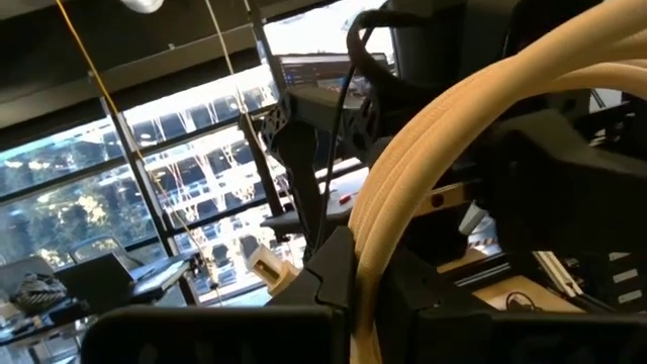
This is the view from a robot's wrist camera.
### How far is the surface at 3,134 from me, looking through this camera (metres)? No need to be exact. Answer in a sentence.
The surface at 3,134 is at a depth of 3.0 m.

### depth from camera for the surface at 19,96
Measure in metres. No need to be exact. Answer in a sentence.
By my estimate, the surface at 19,96 is 2.9 m from the camera.

### Measure how far the surface at 222,284 and the surface at 3,134 are from each other. Measure in metres. No need to be exact. Answer in a sentence.
The segment joining the surface at 222,284 and the surface at 3,134 has a length of 2.5 m.

### If you measured from the camera, how much farther would the surface at 165,118 be than the surface at 465,320 (metres)? No need to be exact. Answer in a sentence.
Taking the surface at 465,320 as the reference, the surface at 165,118 is farther away by 3.2 m.

### Estimate the real-world distance between the surface at 6,122 and the surface at 55,131. Measure in metres. No need to be exact. Answer in a sentence.
From the surface at 6,122 to the surface at 55,131 it is 0.3 m.

